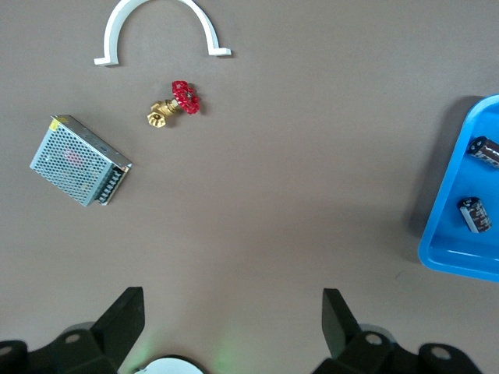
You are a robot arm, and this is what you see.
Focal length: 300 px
Query: Which side should I shove the dark gripped capacitor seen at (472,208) from, right or left, so it slides out of the frame across the more distant side edge?
Result: Right
Query: If the red-handled valve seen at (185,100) were knocked directly away from the dark gripped capacitor, would it slide toward the right or left edge of the picture?
Result: Left
